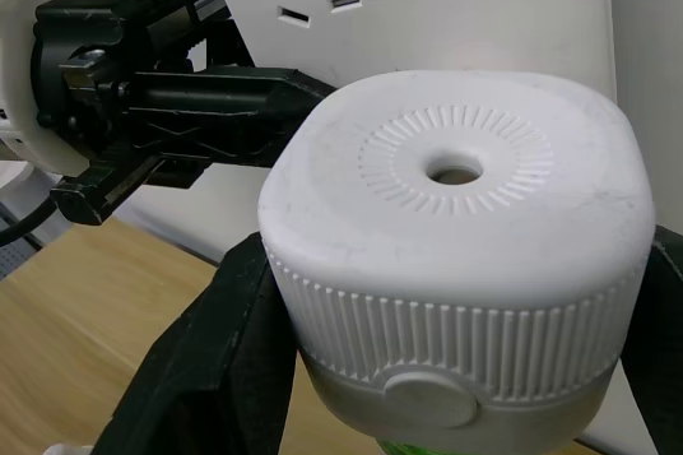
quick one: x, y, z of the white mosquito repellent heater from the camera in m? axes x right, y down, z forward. (0.006, 0.005, 0.066)
